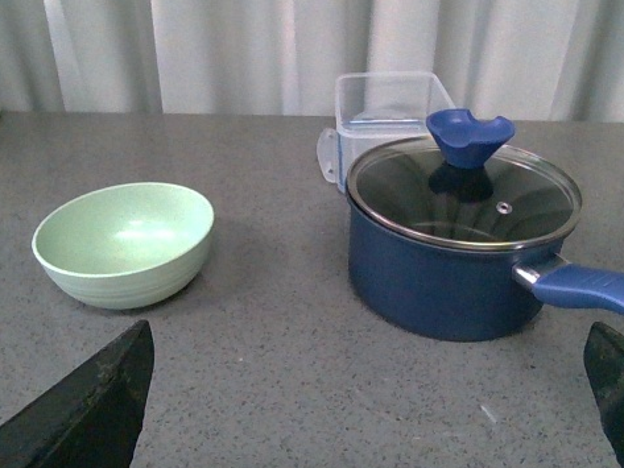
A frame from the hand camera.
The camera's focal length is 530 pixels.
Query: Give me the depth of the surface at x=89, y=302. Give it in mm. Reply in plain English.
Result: It's 381 millimeters away.
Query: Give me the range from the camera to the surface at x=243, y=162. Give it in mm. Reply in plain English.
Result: It's about 618 millimeters away.
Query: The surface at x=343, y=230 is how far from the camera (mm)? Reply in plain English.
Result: About 490 millimeters from the camera.
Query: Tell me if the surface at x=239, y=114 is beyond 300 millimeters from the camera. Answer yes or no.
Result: Yes.
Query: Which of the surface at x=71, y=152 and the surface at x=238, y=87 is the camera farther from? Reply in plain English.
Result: The surface at x=238, y=87 is the farther one.
